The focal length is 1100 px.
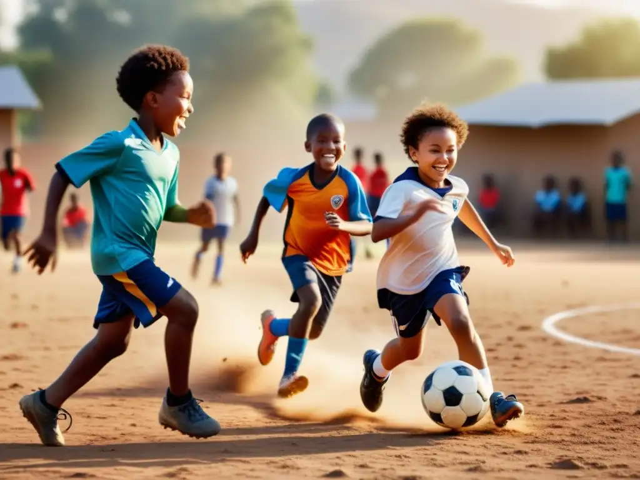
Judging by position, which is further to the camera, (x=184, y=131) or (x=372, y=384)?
(x=184, y=131)

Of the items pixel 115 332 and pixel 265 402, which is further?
pixel 265 402

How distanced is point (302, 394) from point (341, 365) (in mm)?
1255

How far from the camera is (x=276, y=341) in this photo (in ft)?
24.5

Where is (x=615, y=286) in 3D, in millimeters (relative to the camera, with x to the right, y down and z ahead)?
(3864, 609, 14406)

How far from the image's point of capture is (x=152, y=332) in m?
10.2

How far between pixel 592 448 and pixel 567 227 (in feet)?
68.0

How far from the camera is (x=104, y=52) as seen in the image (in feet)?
252

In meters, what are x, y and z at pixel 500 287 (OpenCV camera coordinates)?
(2.34, 0.62, 14.30)

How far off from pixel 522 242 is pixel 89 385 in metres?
18.9

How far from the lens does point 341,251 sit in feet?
23.3

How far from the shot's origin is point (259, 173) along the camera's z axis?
35.8 meters

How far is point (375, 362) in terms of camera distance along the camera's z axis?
20.5 ft

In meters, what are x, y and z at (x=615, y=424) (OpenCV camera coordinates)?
(1.61, 1.00, 6.00)

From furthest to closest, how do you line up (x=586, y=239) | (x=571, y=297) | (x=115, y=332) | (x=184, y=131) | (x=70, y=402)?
(x=184, y=131) → (x=586, y=239) → (x=571, y=297) → (x=70, y=402) → (x=115, y=332)

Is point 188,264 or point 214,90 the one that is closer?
point 188,264

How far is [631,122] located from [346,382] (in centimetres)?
1931

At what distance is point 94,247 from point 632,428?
298cm

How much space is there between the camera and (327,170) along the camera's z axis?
6984 millimetres

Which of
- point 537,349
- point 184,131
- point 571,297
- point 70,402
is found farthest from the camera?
point 184,131

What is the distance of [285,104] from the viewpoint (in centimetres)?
7200

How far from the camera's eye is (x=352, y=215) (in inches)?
272

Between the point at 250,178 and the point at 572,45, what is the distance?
4255cm
